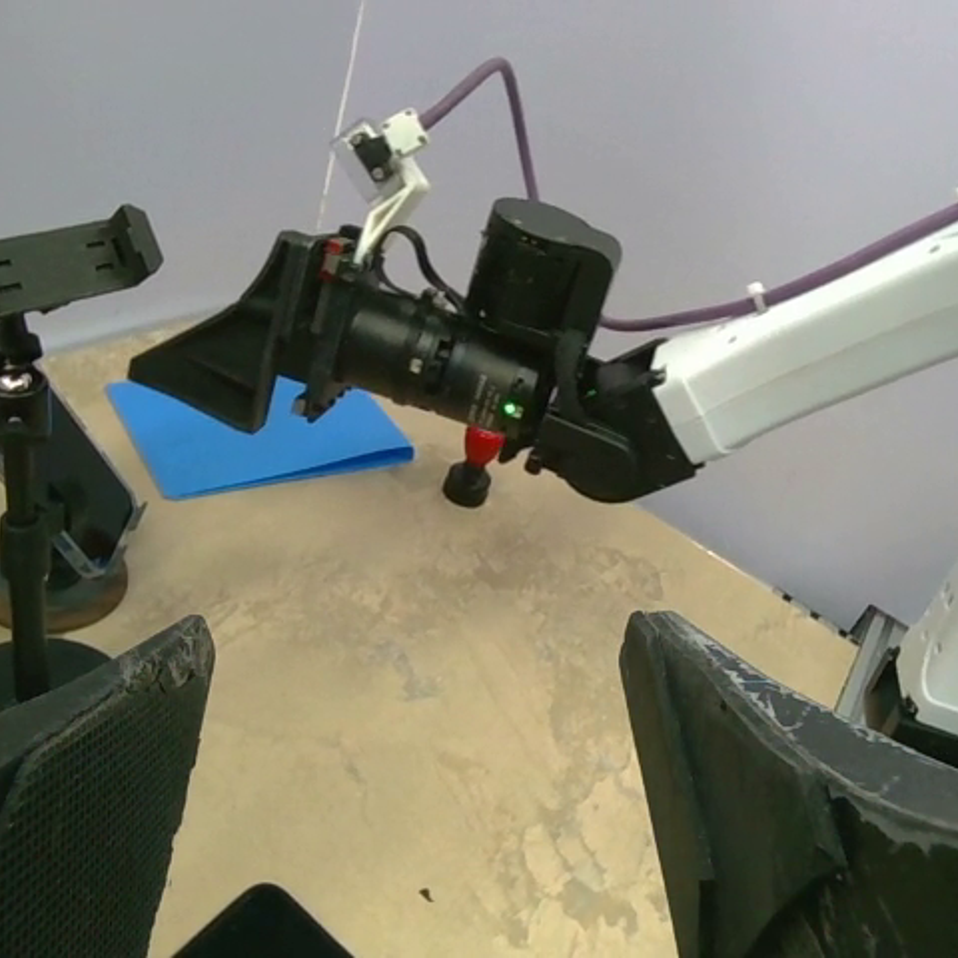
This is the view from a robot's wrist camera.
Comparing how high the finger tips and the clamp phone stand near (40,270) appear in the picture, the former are lower.
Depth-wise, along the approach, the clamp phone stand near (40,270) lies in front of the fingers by 19.6 cm.
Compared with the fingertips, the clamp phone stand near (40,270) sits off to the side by 15.8 cm to the left.
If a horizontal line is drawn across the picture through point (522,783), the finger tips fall above it.
